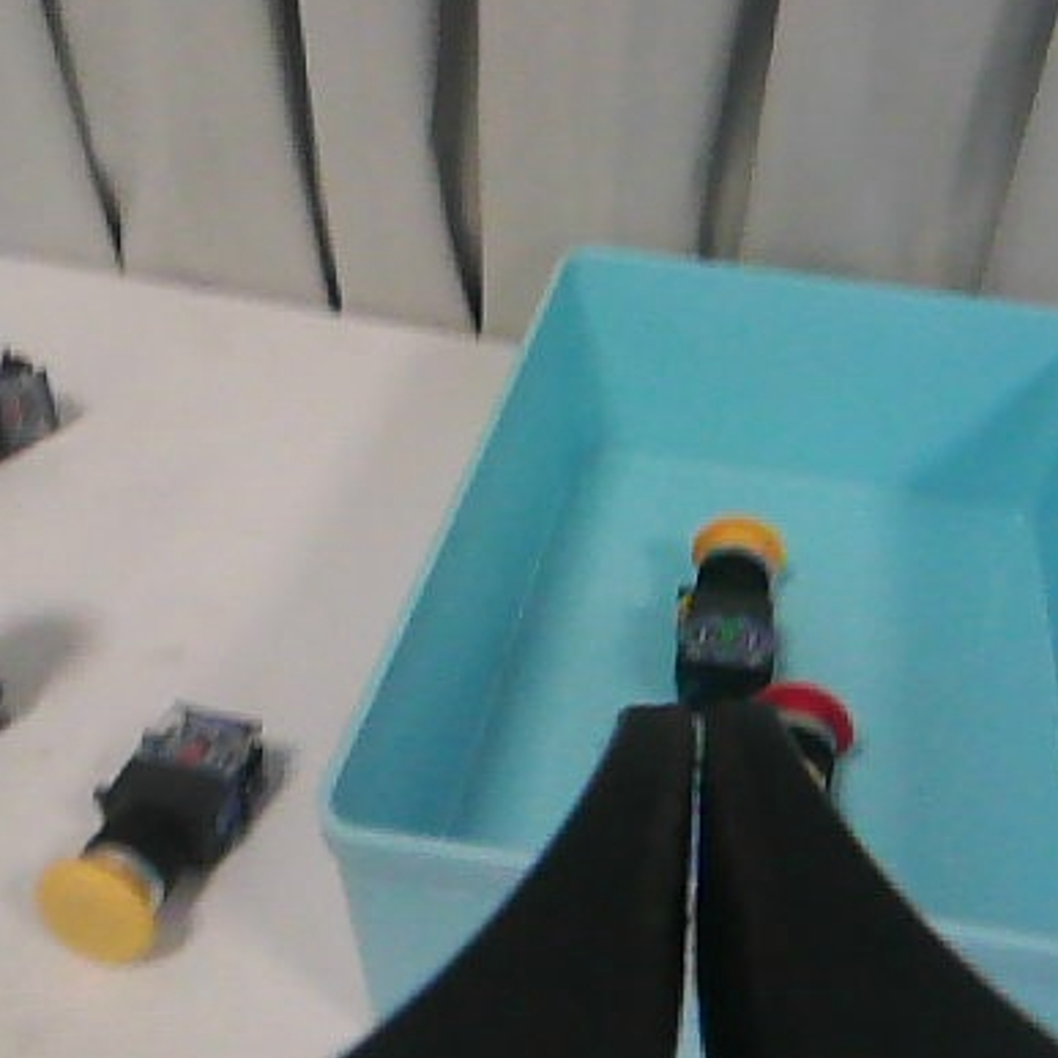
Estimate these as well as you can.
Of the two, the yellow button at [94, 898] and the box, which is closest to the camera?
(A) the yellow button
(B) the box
(A) the yellow button
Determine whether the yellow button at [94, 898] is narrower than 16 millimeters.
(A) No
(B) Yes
(A) No
